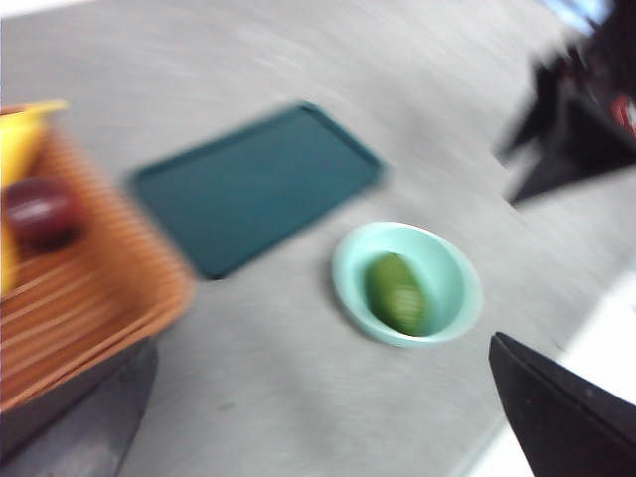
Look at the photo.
the avocado seen at (395,292) left/right from fingers - Right 6.1 cm.
fingertips to the bowl seen at (343,268) along approach axis - 27.7 cm.
the bowl seen at (343,268) left/right of gripper - Right.
the avocado seen at (395,292) depth value - 40.2 cm.
